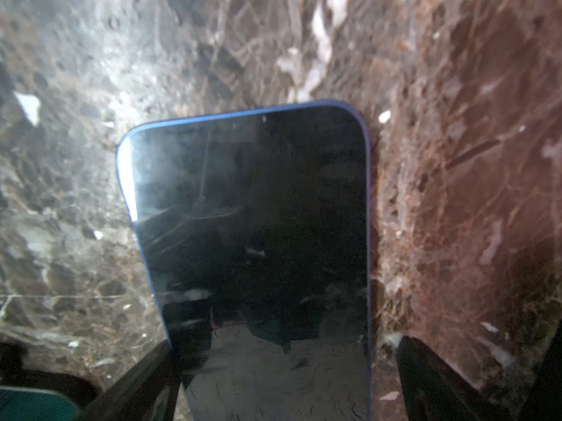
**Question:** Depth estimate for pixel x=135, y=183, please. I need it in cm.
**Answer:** 6.9 cm

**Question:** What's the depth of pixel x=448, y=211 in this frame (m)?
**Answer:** 0.077 m

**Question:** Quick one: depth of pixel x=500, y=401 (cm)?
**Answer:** 10.3 cm

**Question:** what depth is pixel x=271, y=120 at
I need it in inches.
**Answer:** 2.5 in

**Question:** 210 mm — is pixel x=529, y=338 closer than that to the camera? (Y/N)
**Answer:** Y

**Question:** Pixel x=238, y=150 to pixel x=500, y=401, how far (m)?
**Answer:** 0.153 m

